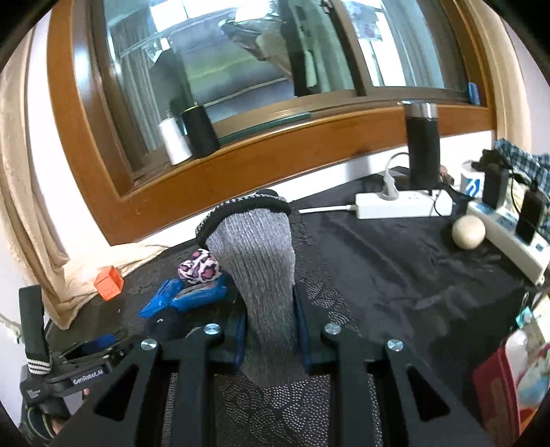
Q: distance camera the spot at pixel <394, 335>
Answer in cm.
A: 16.6 cm.
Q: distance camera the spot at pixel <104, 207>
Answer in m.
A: 0.389 m.
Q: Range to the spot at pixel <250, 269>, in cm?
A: 9.5 cm.
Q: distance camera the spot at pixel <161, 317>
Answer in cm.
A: 22.8 cm.
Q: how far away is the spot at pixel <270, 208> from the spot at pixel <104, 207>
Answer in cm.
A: 49.4 cm.
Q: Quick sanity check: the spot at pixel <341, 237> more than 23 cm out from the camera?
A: Yes.
